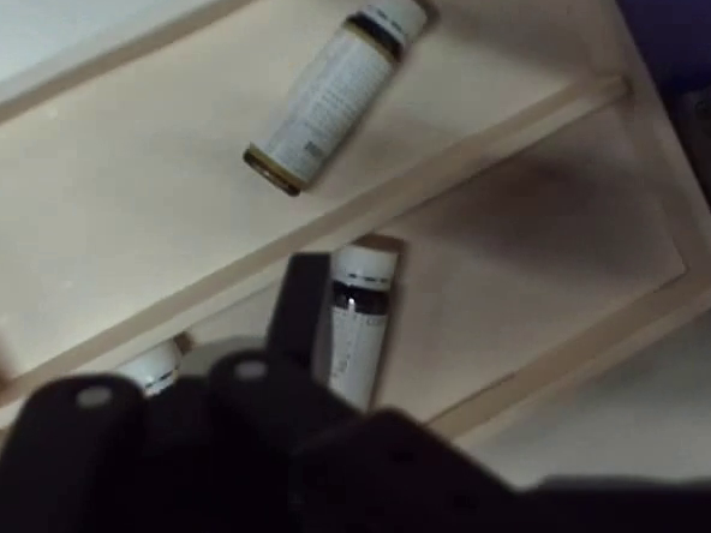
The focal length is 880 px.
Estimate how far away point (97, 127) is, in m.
0.30
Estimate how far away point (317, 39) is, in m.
0.31
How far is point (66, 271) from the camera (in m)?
0.30
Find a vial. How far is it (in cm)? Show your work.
Location: (341, 81)
Endpoints: (309, 65), (367, 108)
Size in the image = √((367 − 309)² + (108 − 65)²) = 72 px
Physical size ≈ 2.4 cm
Depth = focal length × physical size / size in the image = 880 × 2.4 / 72 = 29.3 cm
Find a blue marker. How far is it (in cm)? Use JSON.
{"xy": [699, 101], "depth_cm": 32.0}
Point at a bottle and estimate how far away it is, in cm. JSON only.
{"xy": [363, 263], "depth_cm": 31.5}
